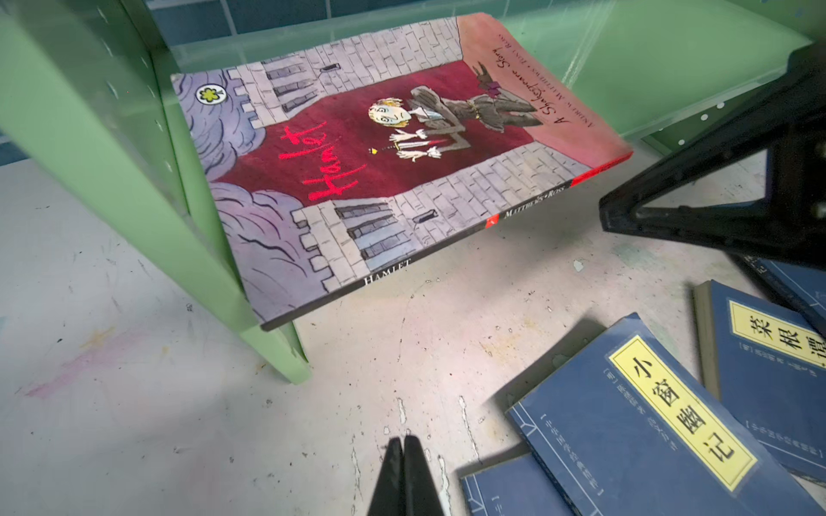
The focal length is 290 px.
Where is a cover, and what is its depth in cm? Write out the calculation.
Location: (512, 488)
Edge pixels: (462, 485), (553, 485)
Size in pixels = 553 - 462 = 91 px
True size ≈ 5.6 cm
Distance from the camera = focal length * true size / size in pixels = 290 * 5.6 / 91 = 17.8 cm
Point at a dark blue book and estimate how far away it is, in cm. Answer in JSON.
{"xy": [638, 443], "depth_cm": 18.9}
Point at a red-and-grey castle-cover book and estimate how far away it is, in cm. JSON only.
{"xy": [371, 144], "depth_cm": 14.1}
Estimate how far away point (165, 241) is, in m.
0.076
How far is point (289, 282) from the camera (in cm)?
10.5
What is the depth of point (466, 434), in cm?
20.6
